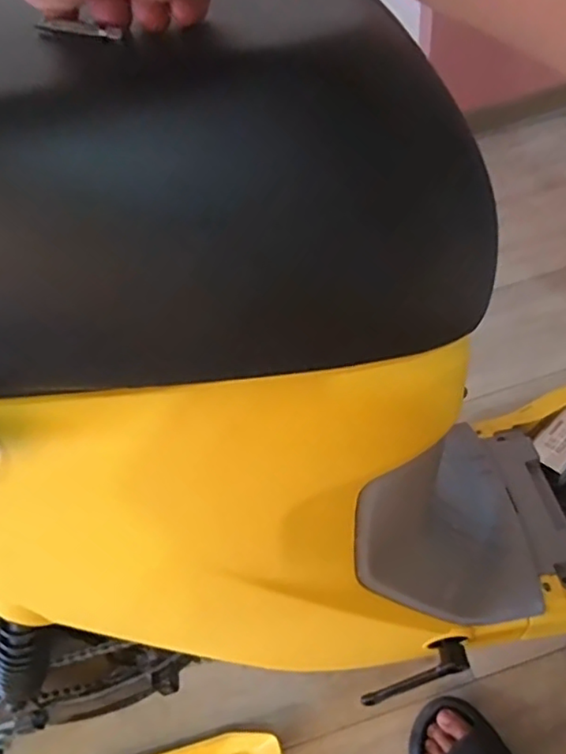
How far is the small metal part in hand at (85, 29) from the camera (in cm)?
25.5
